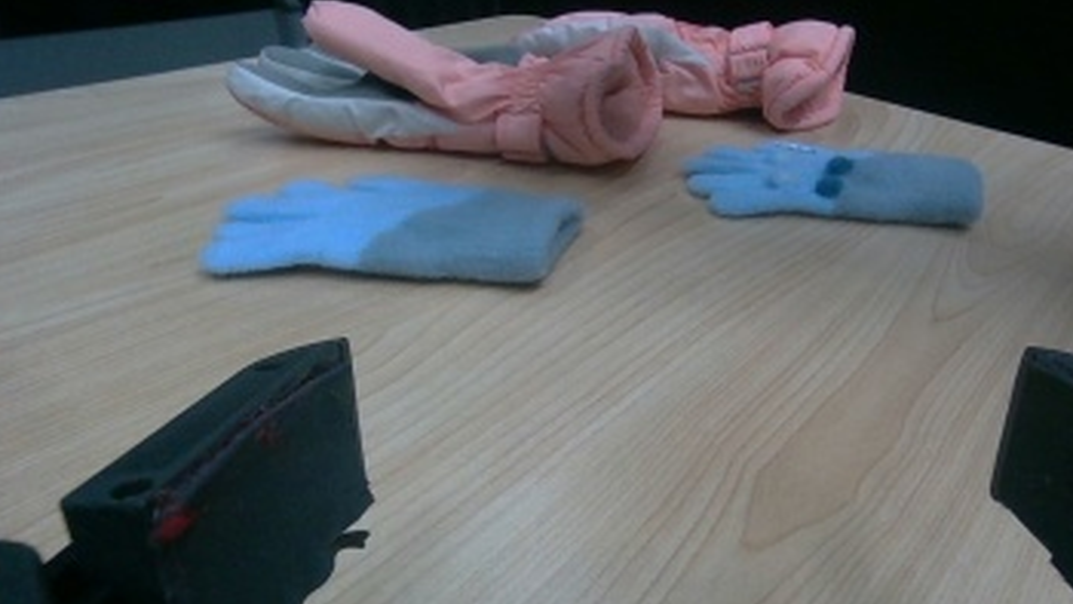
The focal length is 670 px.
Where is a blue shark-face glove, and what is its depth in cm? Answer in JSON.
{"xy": [771, 179], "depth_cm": 31.0}
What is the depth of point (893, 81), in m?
0.491
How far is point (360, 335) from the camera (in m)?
0.211
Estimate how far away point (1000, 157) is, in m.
0.365
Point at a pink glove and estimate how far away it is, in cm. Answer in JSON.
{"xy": [568, 108], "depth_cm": 28.9}
